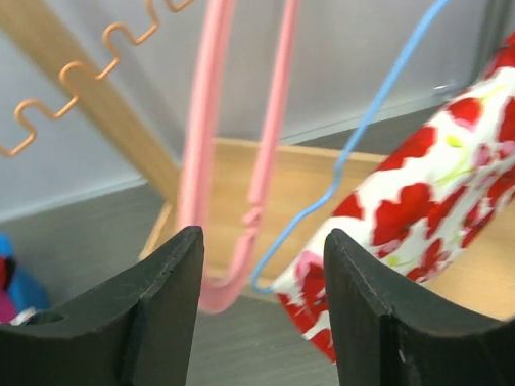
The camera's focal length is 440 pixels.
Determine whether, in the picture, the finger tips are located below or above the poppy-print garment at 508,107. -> below
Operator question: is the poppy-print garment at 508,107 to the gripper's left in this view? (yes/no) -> no
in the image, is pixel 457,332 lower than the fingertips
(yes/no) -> yes
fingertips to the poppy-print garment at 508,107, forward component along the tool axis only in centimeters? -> 14.0 cm
